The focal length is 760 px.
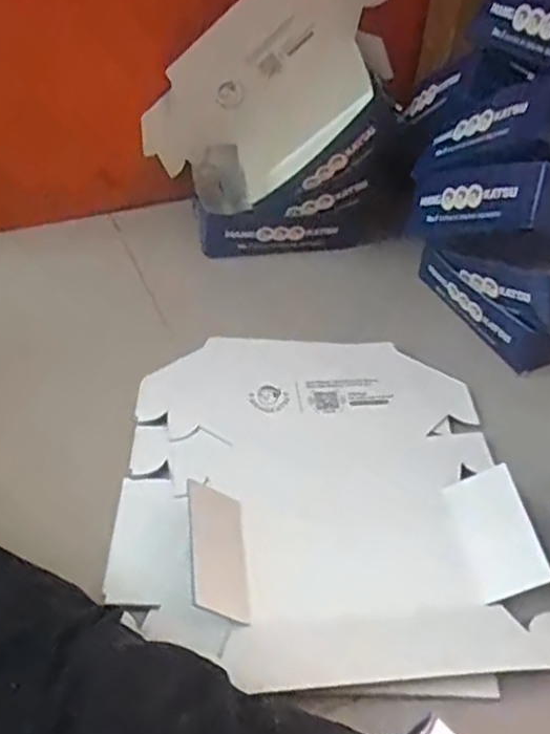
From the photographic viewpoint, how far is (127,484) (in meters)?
0.650

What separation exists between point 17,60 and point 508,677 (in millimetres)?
805

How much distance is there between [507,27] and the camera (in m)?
0.726

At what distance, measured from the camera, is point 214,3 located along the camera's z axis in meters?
0.876

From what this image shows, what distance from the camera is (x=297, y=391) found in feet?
2.386

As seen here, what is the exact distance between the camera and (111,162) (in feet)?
3.071

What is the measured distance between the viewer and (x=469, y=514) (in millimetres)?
632

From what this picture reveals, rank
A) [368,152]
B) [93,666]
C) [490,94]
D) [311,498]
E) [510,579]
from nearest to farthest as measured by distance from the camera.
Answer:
[93,666]
[510,579]
[311,498]
[490,94]
[368,152]

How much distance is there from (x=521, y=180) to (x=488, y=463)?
0.846 feet

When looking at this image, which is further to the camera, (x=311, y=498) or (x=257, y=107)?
(x=257, y=107)

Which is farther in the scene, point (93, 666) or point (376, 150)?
point (376, 150)

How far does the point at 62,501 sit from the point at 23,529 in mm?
48

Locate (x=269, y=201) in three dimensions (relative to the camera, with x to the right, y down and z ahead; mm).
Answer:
(-7, -190, 865)

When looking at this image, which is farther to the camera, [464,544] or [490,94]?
[490,94]

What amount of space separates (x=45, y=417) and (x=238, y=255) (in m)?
0.288

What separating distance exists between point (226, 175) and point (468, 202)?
0.332 metres

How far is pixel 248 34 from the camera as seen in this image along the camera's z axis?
0.822 metres

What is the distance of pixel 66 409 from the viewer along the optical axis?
2.599 ft

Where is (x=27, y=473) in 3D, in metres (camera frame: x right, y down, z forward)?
(-0.248, 0.107, 0.758)

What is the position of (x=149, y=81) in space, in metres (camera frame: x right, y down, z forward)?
(-0.142, -0.323, 0.848)

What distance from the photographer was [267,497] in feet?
2.086

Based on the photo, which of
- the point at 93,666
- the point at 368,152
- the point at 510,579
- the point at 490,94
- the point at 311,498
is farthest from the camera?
the point at 368,152

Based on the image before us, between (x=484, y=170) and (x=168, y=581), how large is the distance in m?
0.475
